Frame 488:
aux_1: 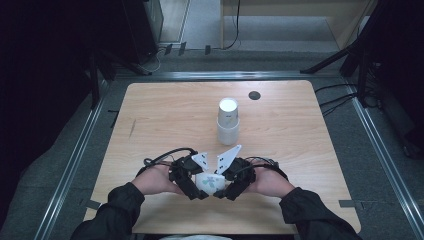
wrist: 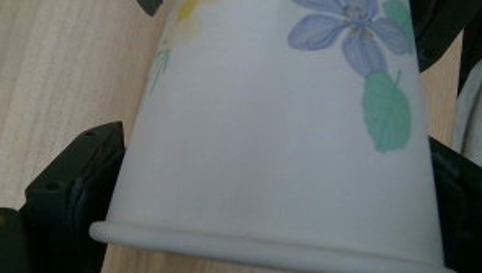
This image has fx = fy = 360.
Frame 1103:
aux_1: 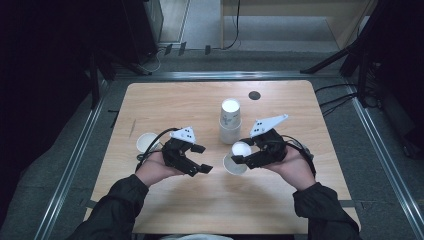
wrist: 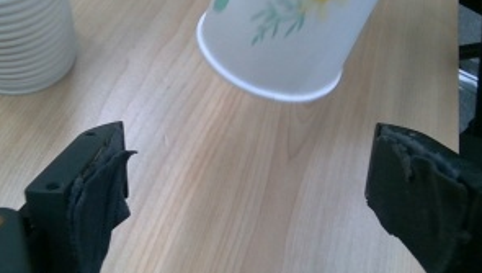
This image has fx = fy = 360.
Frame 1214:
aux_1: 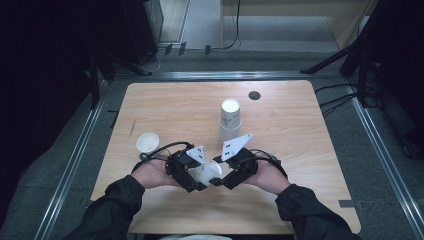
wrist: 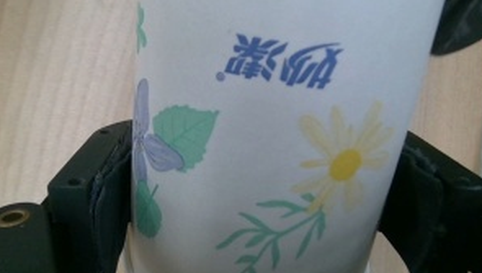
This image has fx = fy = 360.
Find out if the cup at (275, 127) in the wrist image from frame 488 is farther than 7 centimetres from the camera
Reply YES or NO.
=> NO.
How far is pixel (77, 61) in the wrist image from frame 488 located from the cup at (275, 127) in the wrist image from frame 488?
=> 11.8 centimetres.
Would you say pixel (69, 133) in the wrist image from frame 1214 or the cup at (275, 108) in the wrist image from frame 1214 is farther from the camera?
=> Pixel (69, 133) in the wrist image from frame 1214.
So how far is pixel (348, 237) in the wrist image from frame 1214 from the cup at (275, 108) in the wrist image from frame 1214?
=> 2.8 centimetres.
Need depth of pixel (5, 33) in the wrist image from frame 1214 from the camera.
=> 15.6 centimetres.
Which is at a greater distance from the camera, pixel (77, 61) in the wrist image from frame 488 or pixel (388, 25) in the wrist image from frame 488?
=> Pixel (77, 61) in the wrist image from frame 488.
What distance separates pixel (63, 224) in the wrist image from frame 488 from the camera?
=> 6.3 centimetres.
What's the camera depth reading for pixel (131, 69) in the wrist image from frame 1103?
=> 23.8 centimetres.
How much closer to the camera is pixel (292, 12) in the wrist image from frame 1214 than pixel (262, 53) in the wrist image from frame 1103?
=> 9.0 centimetres.
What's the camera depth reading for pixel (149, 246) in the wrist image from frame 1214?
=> 6.5 centimetres.
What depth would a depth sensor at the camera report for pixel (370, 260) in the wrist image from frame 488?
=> 4.7 centimetres.
